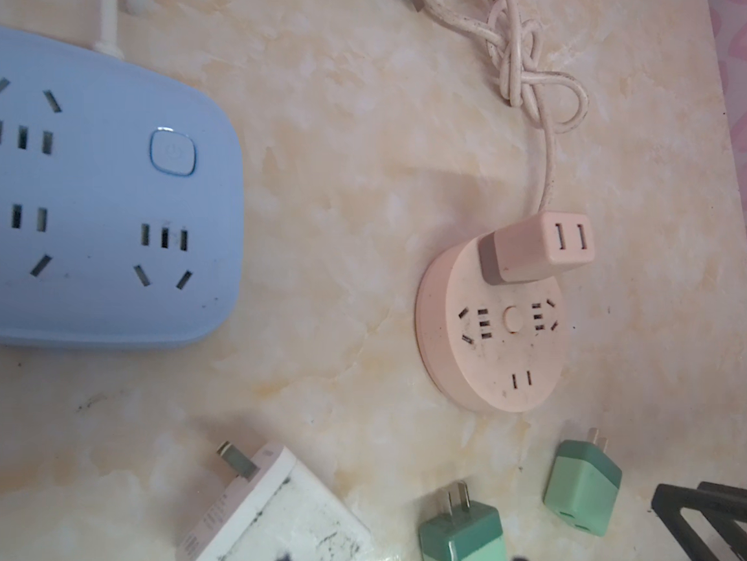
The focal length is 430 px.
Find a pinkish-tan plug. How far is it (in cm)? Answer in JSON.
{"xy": [540, 247], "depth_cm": 21.1}
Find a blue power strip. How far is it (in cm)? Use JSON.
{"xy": [63, 195], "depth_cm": 14.4}
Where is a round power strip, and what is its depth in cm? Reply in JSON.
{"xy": [493, 344], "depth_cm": 24.3}
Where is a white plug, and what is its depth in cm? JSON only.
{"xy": [265, 526], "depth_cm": 16.5}
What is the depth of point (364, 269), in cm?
23.8
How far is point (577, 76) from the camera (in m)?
0.372
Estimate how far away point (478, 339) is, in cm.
23.8
